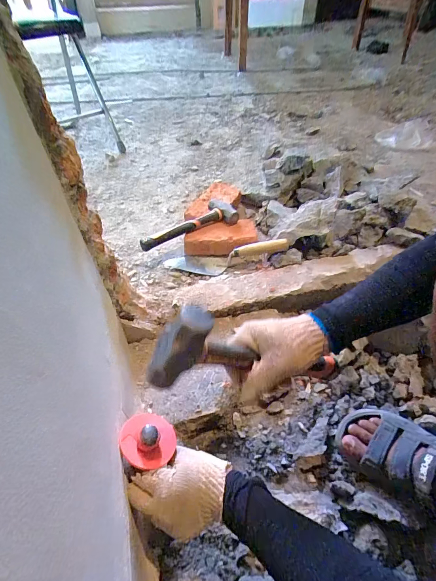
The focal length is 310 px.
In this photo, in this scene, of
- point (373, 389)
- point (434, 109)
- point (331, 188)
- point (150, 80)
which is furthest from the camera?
point (150, 80)

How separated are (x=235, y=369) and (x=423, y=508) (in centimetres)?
40.3

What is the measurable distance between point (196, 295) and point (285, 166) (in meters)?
0.526

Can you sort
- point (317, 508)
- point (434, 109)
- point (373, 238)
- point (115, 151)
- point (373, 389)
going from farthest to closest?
point (434, 109) > point (115, 151) > point (373, 238) > point (373, 389) > point (317, 508)

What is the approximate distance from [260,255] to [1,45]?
25.84 inches

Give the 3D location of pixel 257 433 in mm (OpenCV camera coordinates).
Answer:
(77, 279, 603)

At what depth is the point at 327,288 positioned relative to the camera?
761mm

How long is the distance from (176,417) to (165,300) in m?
0.263

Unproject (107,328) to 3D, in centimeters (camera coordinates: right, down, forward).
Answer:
(-17.3, 5.9, 48.1)

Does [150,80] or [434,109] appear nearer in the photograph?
[434,109]

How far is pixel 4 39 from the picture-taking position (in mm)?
289

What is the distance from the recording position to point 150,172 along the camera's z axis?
1234 millimetres

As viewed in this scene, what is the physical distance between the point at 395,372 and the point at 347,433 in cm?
17.4

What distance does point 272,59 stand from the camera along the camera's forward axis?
7.001ft

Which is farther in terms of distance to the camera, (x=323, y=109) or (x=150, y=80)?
(x=150, y=80)

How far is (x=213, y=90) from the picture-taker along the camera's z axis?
187.7 centimetres

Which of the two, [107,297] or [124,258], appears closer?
[107,297]

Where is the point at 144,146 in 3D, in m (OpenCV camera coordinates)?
(-0.328, -0.647, 1.384)

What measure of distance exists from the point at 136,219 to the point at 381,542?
0.958m

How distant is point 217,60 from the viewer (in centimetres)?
235.7

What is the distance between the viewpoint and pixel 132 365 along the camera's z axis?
635 mm

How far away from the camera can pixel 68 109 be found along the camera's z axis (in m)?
1.740

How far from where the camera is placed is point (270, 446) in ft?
1.918
